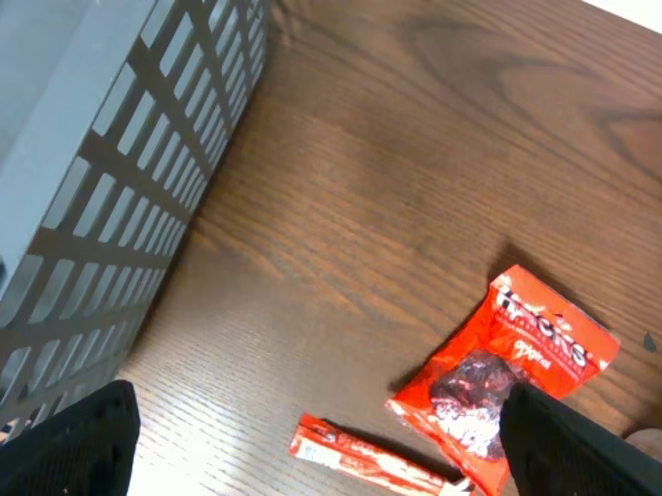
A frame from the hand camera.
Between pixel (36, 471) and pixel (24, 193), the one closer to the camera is pixel (36, 471).
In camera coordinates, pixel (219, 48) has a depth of 23.2 cm.
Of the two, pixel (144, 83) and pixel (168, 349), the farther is pixel (168, 349).
